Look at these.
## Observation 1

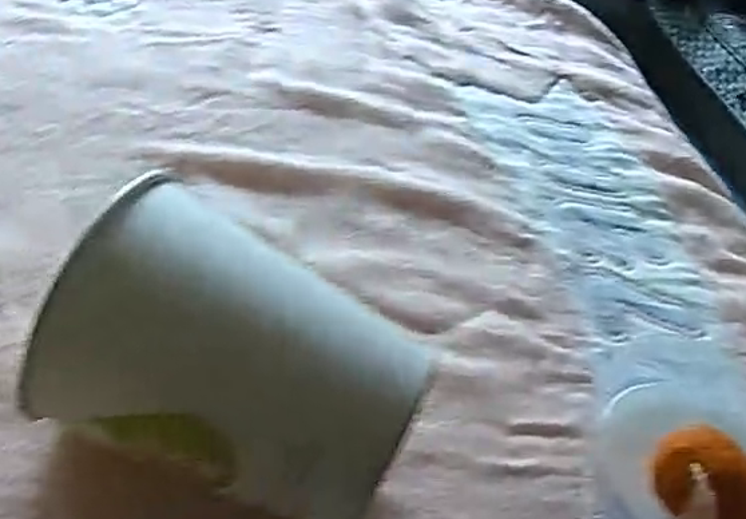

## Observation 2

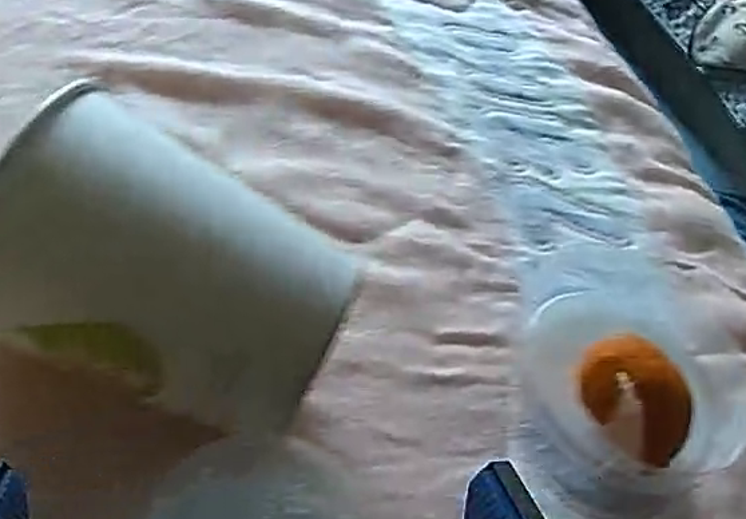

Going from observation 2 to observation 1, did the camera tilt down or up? up
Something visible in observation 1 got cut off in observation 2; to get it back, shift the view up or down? up
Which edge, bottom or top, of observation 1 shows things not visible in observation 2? top
